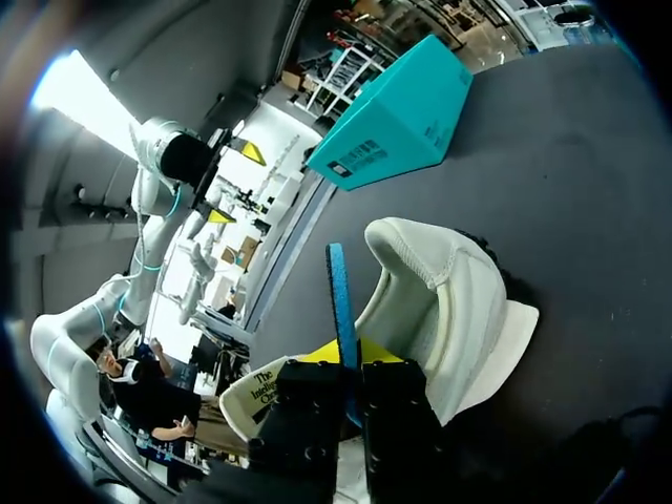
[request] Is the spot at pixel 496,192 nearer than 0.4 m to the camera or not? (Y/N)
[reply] Y
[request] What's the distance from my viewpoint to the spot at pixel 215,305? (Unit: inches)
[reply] 157.0 in
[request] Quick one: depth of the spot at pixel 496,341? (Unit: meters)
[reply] 0.125 m
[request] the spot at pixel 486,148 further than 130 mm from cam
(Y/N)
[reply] Y
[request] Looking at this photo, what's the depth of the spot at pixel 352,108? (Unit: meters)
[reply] 0.571 m
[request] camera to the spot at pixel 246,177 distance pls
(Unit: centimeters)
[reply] 395.2 cm
